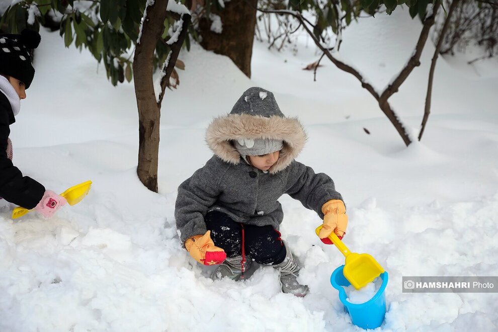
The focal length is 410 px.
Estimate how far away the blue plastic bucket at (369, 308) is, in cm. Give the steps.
Edge pixels: (337, 267), (379, 326)
Actual size ≈ 19.2 cm
Size in pixels = √((379 - 337)² + (326 - 267)²) = 72 px
Distance from the camera = focal length × actual size / size in pixels = 410 × 19.2 / 72 = 109.3 cm
